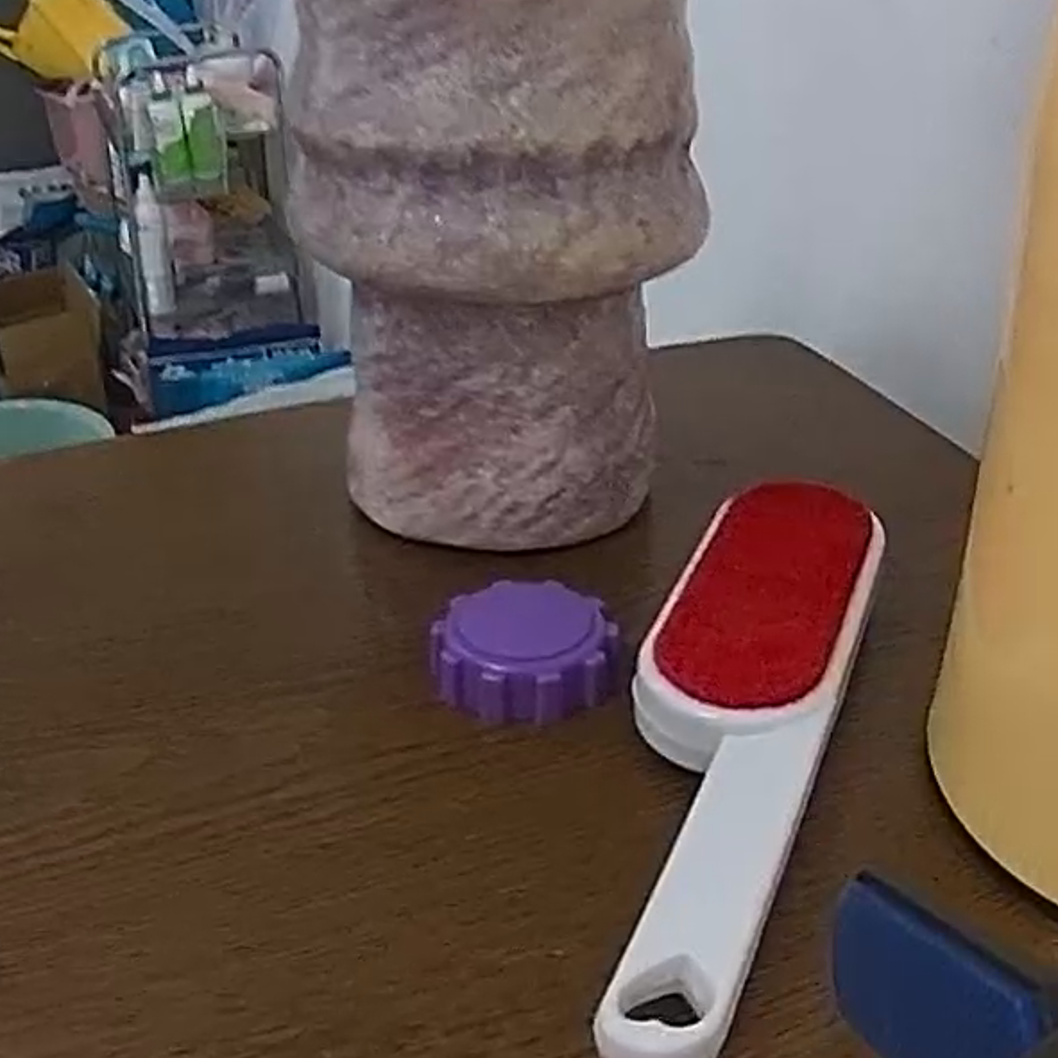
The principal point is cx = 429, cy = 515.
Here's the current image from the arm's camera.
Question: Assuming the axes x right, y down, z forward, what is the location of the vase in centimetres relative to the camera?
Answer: (2.5, -12.7, 36.3)

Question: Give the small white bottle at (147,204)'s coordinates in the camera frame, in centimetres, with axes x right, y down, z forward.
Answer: (-38.5, -53.3, 190.4)

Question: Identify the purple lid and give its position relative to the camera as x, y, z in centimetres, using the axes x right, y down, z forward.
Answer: (3.0, 2.4, 37.6)

